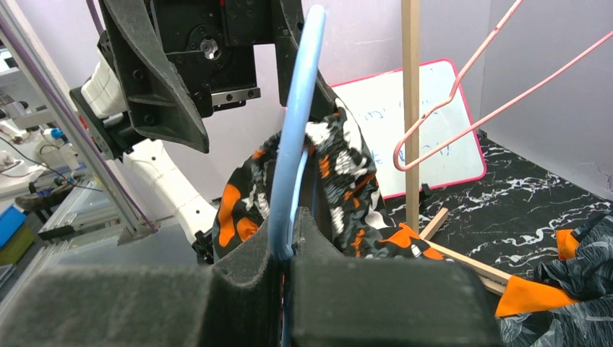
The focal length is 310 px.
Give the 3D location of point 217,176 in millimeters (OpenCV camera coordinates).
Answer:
(-247, -2, 870)

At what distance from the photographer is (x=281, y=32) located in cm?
24.6

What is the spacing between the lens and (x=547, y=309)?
1.408 feet

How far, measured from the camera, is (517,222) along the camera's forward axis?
0.62 meters

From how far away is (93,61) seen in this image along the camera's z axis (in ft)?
2.16

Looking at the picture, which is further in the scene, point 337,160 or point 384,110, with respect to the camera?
point 384,110

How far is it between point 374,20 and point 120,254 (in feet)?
2.80

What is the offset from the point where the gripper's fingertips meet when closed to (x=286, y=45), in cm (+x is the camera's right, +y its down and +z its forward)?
(-0.8, -12.0, 9.4)

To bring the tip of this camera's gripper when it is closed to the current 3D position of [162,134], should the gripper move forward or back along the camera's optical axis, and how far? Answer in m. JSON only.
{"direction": "forward", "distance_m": 0.054}

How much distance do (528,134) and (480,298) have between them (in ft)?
3.12

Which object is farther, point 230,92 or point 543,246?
point 543,246

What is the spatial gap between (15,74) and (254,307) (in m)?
1.02

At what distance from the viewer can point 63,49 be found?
63.5 centimetres

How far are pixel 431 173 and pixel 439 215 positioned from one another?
108 millimetres

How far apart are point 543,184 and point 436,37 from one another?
1.437 feet

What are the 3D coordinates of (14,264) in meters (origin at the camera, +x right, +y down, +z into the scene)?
(-1.880, 0.563, 1.995)

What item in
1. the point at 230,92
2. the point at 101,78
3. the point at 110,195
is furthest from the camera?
the point at 110,195

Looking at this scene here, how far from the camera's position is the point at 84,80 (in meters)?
0.67

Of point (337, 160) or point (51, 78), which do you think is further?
point (51, 78)

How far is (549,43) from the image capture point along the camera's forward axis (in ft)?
2.24

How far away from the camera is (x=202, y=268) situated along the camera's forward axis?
0.04m

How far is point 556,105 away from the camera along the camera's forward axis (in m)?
0.71

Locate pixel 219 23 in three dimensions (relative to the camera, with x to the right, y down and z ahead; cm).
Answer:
(-6.8, -11.9, 24.1)

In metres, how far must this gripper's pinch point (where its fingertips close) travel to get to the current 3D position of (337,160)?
0.07

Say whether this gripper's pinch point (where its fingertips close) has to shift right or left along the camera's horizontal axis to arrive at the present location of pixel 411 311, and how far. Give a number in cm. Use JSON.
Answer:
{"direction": "right", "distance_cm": 1.8}

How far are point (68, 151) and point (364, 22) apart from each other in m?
1.13

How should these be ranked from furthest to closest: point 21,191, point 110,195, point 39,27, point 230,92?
point 21,191 > point 110,195 > point 39,27 > point 230,92
